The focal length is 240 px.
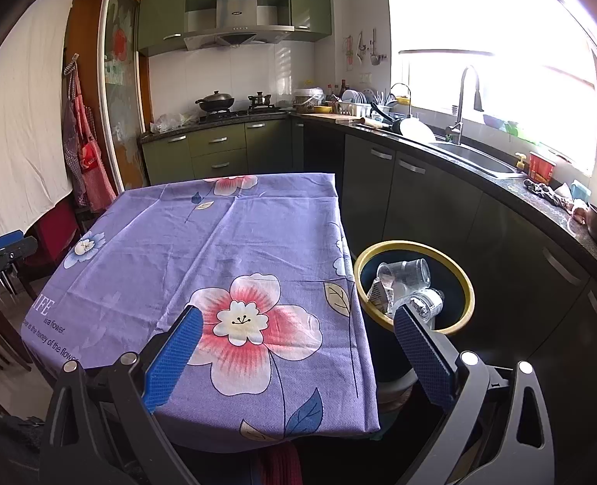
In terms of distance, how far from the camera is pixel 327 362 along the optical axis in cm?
21.8

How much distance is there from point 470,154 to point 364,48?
4.460 feet

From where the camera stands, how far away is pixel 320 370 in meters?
0.211

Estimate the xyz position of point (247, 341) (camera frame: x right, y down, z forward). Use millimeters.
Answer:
(-55, 108, 241)

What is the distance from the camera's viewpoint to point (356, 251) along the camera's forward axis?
135.4 cm

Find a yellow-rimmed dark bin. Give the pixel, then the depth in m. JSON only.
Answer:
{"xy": [458, 267], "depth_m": 0.392}

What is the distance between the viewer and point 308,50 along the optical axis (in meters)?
1.947

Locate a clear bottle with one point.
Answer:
[427,302]

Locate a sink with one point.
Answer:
(471, 159)

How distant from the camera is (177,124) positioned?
1741mm

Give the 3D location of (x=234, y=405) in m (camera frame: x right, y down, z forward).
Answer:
(-0.059, 0.153, 0.178)

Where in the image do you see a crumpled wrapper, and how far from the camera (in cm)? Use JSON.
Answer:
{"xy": [379, 294], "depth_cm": 32.9}

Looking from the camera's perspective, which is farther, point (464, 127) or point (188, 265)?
point (464, 127)

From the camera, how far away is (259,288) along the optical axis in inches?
12.15

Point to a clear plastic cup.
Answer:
(404, 273)

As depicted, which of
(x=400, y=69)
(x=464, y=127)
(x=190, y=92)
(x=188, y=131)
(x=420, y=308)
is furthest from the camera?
(x=190, y=92)

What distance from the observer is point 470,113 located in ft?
2.950

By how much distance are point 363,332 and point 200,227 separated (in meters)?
0.356

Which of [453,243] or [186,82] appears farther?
[186,82]

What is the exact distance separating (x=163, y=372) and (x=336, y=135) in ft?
4.465

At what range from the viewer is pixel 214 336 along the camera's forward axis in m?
0.244

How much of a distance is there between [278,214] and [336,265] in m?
0.191
